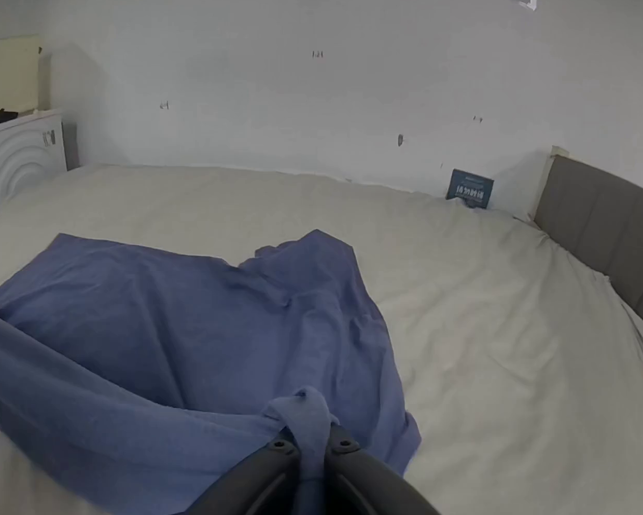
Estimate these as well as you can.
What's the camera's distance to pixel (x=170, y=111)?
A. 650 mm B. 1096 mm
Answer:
B. 1096 mm
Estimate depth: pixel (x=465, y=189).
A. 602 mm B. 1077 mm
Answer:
B. 1077 mm
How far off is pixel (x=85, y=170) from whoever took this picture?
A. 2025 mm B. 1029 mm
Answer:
B. 1029 mm
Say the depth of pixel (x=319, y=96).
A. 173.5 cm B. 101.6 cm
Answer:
B. 101.6 cm
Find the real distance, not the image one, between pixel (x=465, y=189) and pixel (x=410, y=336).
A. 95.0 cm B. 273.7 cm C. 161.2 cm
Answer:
A. 95.0 cm
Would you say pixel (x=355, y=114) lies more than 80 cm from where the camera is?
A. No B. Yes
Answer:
B. Yes
